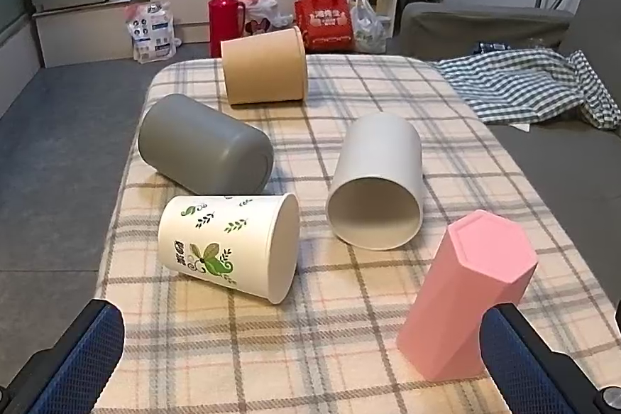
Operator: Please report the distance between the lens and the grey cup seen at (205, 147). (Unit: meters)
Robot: It's about 0.327 meters away.
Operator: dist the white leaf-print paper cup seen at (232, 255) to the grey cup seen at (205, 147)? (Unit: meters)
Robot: 0.104 meters or so.
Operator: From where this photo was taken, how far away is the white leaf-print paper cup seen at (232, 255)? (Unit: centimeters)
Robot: Roughly 25.6 centimeters.
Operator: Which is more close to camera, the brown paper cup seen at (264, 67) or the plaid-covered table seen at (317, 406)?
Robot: The plaid-covered table, by the look of it.
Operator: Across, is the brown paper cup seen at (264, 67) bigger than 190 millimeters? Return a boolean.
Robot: False
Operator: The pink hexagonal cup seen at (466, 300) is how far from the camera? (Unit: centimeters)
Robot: Estimated at 20.6 centimeters.
